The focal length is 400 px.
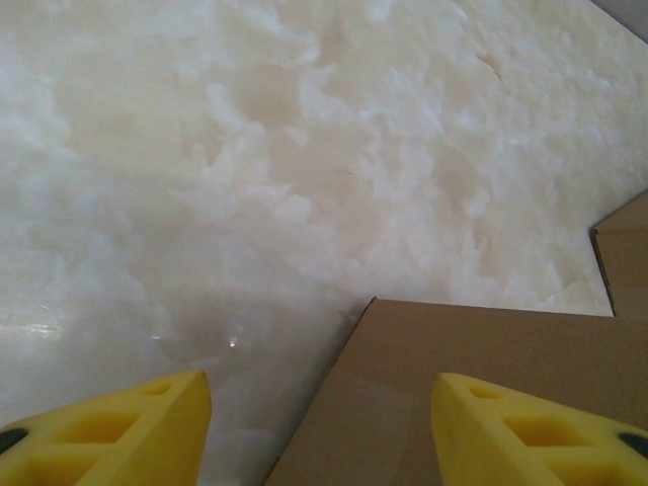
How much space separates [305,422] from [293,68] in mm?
180

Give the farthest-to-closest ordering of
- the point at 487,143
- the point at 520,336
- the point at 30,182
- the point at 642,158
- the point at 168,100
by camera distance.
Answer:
the point at 642,158, the point at 487,143, the point at 168,100, the point at 30,182, the point at 520,336

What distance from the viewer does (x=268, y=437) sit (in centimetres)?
19.0

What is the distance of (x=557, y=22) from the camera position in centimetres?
32.6

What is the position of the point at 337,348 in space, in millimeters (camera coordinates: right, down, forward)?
(11, 54, 211)

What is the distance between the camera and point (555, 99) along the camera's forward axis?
316 mm

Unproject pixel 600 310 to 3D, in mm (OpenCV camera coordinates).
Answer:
(230, 52, 319)

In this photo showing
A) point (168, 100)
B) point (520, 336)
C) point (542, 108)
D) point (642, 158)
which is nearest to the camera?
point (520, 336)

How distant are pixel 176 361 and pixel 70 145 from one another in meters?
0.102

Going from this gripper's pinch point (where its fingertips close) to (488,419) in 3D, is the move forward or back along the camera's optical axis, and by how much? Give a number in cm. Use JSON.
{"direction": "back", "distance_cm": 2.5}

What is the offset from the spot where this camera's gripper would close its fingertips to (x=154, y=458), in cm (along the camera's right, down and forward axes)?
(-2.8, 0.1, -2.9)

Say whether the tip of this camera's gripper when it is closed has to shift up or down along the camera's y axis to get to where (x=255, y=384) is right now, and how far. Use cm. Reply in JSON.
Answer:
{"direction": "down", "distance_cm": 3.2}

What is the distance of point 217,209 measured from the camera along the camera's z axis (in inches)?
7.44

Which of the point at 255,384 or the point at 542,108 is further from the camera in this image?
the point at 542,108

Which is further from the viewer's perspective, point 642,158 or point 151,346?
point 642,158

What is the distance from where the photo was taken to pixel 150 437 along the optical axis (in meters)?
0.063

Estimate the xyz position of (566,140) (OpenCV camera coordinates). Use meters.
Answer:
(0.201, -0.086, 0.318)

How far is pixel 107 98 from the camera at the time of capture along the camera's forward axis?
0.172 m

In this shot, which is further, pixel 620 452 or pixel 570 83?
pixel 570 83

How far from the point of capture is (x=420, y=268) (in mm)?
240

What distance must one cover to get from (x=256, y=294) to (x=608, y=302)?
299mm

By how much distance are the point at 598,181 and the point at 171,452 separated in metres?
0.383

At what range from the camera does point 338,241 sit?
21.7 centimetres

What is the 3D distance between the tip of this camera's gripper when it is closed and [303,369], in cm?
11.1

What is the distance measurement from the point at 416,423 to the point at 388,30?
0.730 ft

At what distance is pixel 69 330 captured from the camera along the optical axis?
0.158 m

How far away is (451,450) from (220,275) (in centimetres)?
13.1
